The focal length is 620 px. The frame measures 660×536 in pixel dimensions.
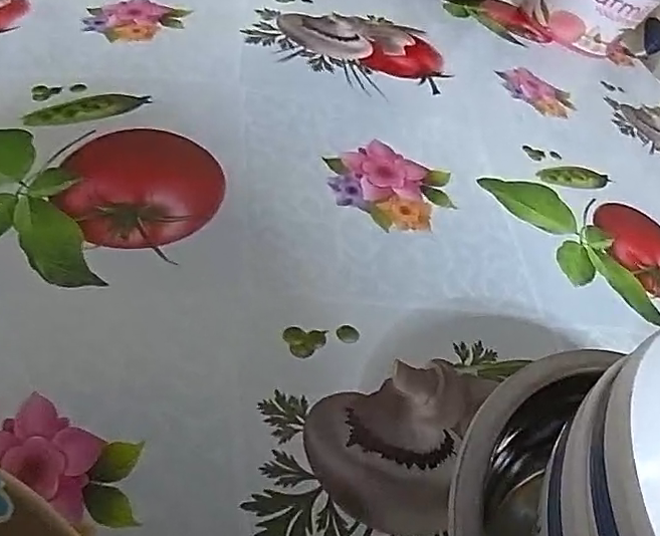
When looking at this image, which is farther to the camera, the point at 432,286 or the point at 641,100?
the point at 641,100

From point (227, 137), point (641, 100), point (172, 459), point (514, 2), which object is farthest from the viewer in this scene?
point (514, 2)

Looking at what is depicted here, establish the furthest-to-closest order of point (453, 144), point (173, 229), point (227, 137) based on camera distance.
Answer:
point (453, 144) > point (227, 137) > point (173, 229)

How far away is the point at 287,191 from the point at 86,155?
0.271 feet

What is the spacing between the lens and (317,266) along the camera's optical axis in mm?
222

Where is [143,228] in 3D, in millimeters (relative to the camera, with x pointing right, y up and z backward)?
(-66, 16, -214)

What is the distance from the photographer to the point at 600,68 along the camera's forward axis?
0.444 m

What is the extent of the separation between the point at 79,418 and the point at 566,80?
373 mm

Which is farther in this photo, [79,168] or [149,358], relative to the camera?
[79,168]

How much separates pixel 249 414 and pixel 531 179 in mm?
194

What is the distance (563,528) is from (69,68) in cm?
27.7

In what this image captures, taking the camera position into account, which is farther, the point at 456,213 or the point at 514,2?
the point at 514,2

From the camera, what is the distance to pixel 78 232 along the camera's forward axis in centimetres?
20.6

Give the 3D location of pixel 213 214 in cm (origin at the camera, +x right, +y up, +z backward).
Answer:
(-4.3, 2.1, -22.6)

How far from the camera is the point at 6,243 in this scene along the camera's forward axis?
19.6cm

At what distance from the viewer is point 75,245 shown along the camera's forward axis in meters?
0.203

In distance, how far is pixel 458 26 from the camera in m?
0.403

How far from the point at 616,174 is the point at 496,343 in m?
0.175

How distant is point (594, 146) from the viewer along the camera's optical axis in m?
0.346

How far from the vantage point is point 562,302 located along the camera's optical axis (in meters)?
0.244

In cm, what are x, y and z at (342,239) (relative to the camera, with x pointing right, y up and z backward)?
(0.4, 1.1, -23.4)

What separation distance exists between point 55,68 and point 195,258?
139mm

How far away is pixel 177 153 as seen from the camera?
0.243 metres
